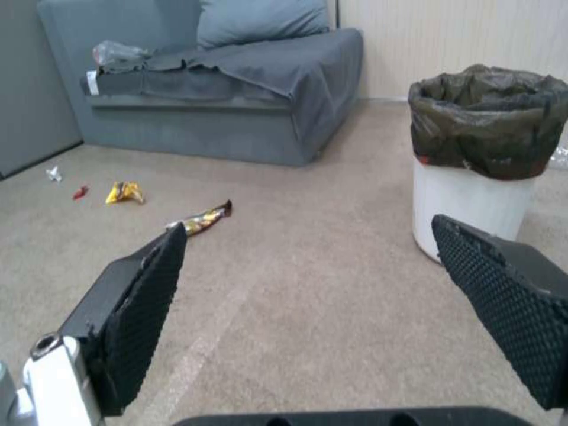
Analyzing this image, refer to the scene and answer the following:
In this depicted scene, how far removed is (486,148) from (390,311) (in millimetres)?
282

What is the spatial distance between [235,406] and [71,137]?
1.76 meters

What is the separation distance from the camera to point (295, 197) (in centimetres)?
97.0

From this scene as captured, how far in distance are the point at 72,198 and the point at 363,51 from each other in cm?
152.2

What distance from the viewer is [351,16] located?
1.59 m

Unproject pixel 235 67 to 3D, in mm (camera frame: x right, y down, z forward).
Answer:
(-171, -395, 1035)

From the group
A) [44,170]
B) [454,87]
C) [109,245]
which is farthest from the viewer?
[44,170]

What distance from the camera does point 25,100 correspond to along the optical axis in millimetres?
1480

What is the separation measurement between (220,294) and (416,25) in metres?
1.43

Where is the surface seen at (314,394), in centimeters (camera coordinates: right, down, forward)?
(5.1, 22.1, 47.9)

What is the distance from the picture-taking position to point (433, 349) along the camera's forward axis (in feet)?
1.68

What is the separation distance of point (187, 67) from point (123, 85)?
428mm

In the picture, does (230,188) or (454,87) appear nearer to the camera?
(454,87)

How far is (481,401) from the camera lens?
437mm

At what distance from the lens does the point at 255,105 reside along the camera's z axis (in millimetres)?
1056

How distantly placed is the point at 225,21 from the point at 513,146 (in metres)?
1.39

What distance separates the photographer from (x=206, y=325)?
61.7 cm

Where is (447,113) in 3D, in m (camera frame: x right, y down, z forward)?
(0.296, -0.139, 0.521)

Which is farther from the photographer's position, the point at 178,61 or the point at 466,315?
the point at 178,61

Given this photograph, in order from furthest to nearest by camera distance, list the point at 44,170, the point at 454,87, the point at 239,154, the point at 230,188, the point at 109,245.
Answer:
1. the point at 44,170
2. the point at 239,154
3. the point at 230,188
4. the point at 109,245
5. the point at 454,87

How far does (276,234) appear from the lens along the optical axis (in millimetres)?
828

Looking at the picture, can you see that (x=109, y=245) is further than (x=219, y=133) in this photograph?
No

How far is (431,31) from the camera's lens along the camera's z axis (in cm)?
144.6
